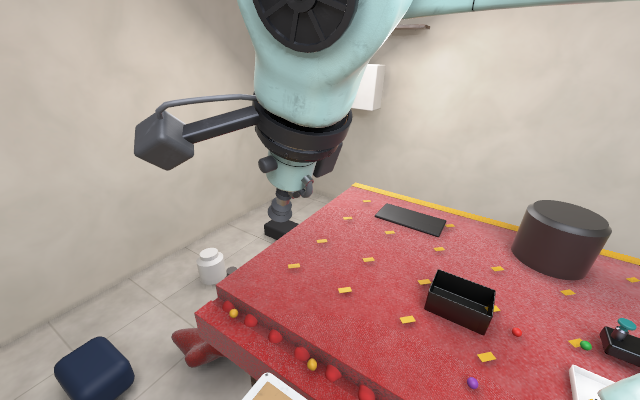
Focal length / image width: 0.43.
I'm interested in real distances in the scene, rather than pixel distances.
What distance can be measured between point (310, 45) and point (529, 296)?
1.212 metres

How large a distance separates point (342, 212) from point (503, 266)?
28.93 inches

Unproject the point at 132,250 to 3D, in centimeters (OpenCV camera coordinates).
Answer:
(-131.2, 35.3, 200.5)

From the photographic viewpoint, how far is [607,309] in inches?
37.82

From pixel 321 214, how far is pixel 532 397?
100.7 centimetres

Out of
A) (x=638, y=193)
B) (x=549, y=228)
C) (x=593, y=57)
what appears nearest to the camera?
(x=549, y=228)

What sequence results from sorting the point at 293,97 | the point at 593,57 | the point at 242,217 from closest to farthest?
1. the point at 293,97
2. the point at 593,57
3. the point at 242,217

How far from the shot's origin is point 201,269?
1.942m

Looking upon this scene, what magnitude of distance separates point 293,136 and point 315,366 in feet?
2.568

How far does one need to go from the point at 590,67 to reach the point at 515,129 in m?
0.507

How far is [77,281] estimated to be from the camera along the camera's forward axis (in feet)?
5.789

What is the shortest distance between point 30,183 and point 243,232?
142.8 cm

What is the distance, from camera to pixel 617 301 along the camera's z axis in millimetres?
995

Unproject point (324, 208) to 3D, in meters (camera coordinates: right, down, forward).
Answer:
(0.024, 0.045, 1.524)

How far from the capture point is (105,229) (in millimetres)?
1819

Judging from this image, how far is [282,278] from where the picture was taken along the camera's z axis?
1.041 m

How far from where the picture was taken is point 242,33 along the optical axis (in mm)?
2285

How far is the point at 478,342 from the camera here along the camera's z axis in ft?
2.730

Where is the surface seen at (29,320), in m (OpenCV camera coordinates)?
(-1.635, 0.678, 1.612)

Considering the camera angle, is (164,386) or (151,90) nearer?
(164,386)

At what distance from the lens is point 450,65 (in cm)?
217.2

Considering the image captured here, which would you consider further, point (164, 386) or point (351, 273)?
point (164, 386)
